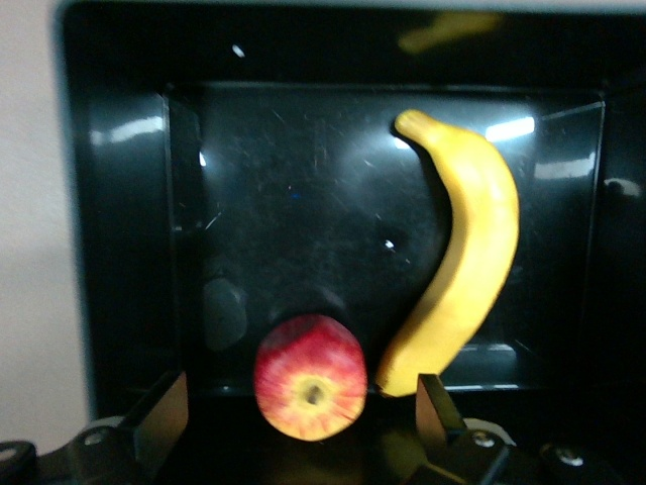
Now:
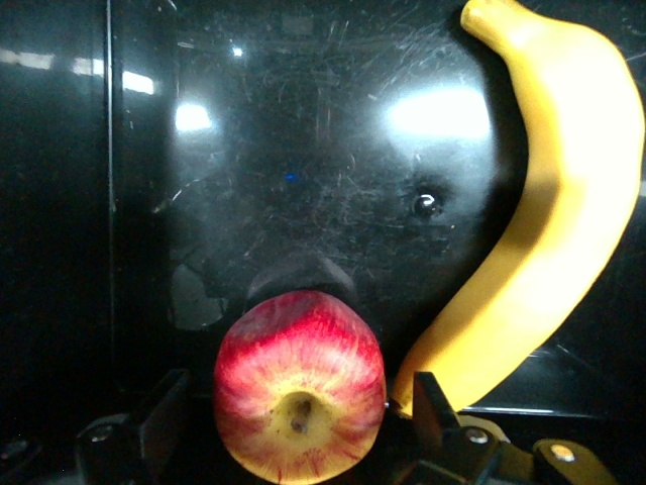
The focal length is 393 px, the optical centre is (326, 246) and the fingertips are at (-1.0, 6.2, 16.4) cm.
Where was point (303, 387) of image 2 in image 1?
[313, 376]
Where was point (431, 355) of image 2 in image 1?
[398, 350]
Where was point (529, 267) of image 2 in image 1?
[454, 289]
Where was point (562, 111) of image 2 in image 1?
[465, 187]
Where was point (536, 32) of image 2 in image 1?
[442, 136]
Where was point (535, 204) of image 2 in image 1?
[457, 246]
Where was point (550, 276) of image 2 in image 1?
[468, 294]
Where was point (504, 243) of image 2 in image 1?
[440, 272]
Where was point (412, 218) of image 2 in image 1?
[379, 258]
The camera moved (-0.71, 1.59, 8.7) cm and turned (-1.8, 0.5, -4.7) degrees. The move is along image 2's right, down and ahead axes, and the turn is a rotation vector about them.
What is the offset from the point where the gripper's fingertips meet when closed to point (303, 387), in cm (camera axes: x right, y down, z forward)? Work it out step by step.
In image 1: (313, 376)
Lens distortion: small
Without the rotation = (313, 376) rotated by (1.8, -0.5, 4.7) degrees = (300, 361)
Shift in y = 361 - 387 = -26 px
Pixels from centre = 361 - 246 = 115 px
Depth = (focal length * move down - pixels from centre * move ahead) / shift = (393 * 1.59 - 115 * 8.7) / (-26) = (624.87 - 1000.5) / (-26) = -375.63 / (-26) = 14.4 cm
Right of the camera = (x - centre x) * depth / focal length = (303 - 326) * 14.4 / 393 = -0.8 cm
Down from the camera = (y - centre y) * depth / focal length = (387 - 246) * 14.4 / 393 = 5.2 cm
Offset = (right, down, depth) - fingertips = (-0.8, 5.2, 14.4) - (-1.0, 6.2, 16.4) = (0.2, -1.0, -2.0) cm
Is that point where the fingertips would close? maybe
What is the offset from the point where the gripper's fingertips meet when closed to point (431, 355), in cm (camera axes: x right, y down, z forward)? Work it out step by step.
In image 1: (398, 350)
Lens distortion: small
Without the rotation = (398, 350) rotated by (1.8, -0.5, 4.7) degrees = (386, 342)
Shift in x = 386 - 431 = -45 px
Pixels from centre = 386 - 326 = 60 px
Depth = (focal length * move right - pixels from centre * move ahead) / shift = (393 * (-0.71) - 60 * 8.7) / (-45) = (-279.03 - 522) / (-45) = -801.03 / (-45) = 17.8 cm
Right of the camera = (x - centre x) * depth / focal length = (431 - 326) * 17.8 / 393 = 4.8 cm
Down from the camera = (y - centre y) * depth / focal length = (355 - 246) * 17.8 / 393 = 4.9 cm
Offset = (right, down, depth) - fingertips = (4.8, 4.9, 17.8) - (-1.0, 6.2, 16.4) = (5.8, -1.3, 1.4) cm
Is that point where the fingertips would close? no
